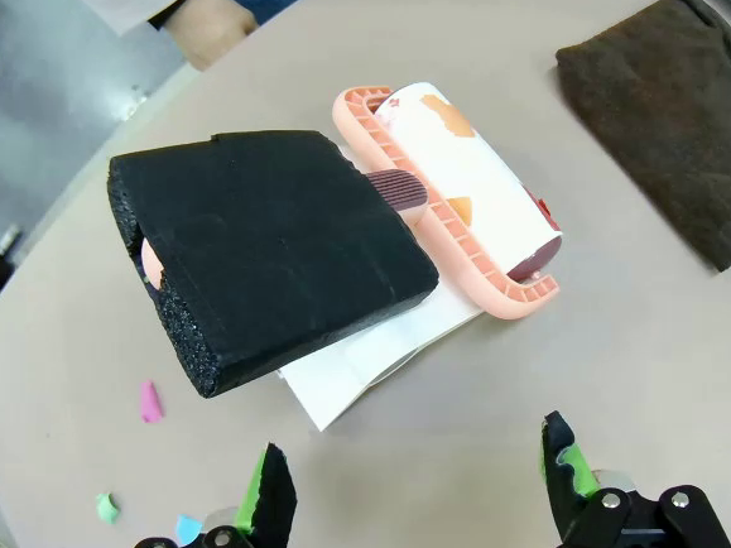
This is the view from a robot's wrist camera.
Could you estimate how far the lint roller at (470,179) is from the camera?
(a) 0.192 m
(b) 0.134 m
(a) 0.192 m
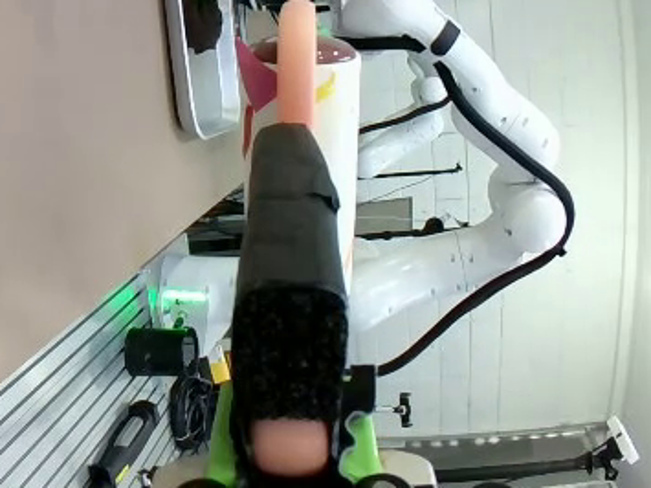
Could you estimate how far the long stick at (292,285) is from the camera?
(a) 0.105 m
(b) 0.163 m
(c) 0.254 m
(a) 0.105 m
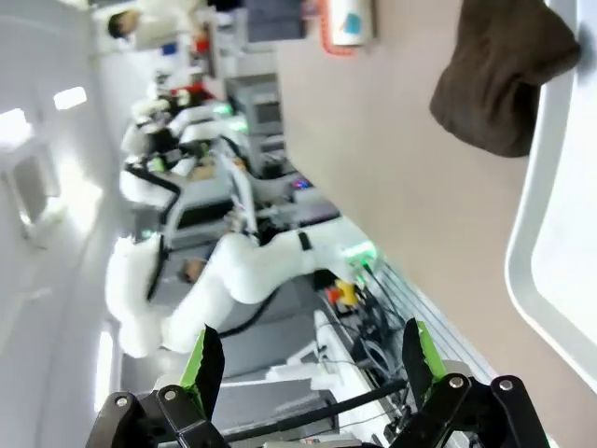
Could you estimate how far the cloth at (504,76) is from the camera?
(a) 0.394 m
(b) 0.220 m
(b) 0.220 m
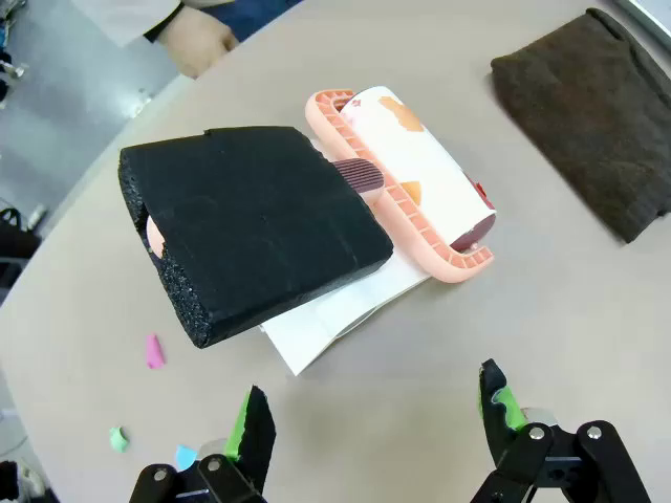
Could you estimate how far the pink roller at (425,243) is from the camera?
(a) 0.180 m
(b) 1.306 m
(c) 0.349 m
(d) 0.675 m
(a) 0.180 m
